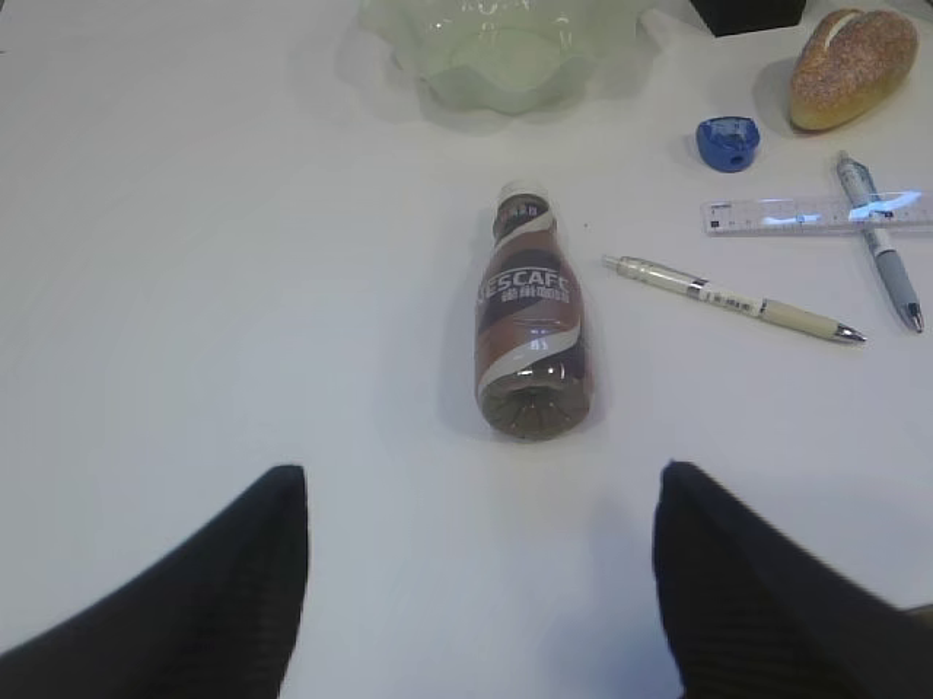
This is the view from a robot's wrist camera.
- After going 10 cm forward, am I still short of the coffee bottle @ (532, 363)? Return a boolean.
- True
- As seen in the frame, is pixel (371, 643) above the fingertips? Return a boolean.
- False.
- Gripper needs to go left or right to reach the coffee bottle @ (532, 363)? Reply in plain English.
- To center on the coffee bottle @ (532, 363), the arm must translate right.
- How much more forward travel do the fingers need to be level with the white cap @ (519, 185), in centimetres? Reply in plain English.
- Counting only the direction the gripper points, the white cap @ (519, 185) is ahead of the jaw tips by 33.6 cm.
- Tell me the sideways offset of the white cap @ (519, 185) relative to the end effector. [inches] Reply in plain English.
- The lateral shift required before the jaws line up with the white cap @ (519, 185) is 1.1 in to the right.
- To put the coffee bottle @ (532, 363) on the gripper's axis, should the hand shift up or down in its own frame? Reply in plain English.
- In gripper coordinates, the vertical direction toward the coffee bottle @ (532, 363) is down.
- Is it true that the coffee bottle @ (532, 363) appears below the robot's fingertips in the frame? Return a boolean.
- False.
